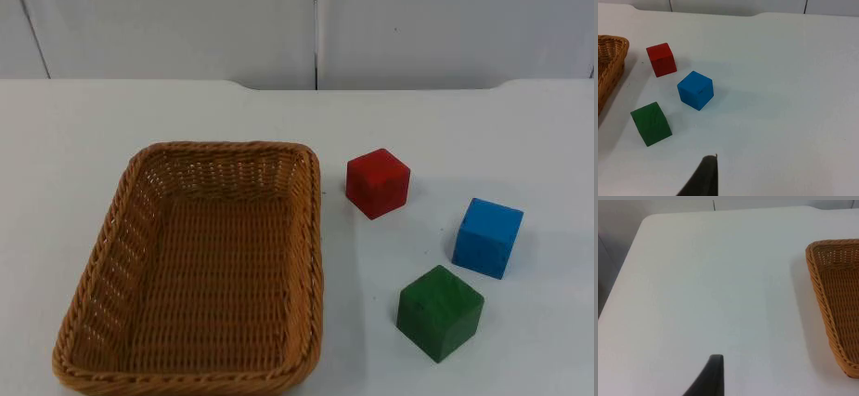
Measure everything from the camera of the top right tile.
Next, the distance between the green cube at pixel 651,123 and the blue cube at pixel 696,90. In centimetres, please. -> Roughly 10.3 cm in a straight line.
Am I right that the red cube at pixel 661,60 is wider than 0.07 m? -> nope
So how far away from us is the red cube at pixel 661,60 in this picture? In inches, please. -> The red cube at pixel 661,60 sits about 21.3 in away.
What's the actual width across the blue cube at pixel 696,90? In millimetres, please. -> Somewhere near 74 mm.
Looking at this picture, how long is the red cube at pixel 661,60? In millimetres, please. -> About 68 mm.
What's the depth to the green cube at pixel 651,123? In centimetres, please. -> It's about 42.4 cm away.
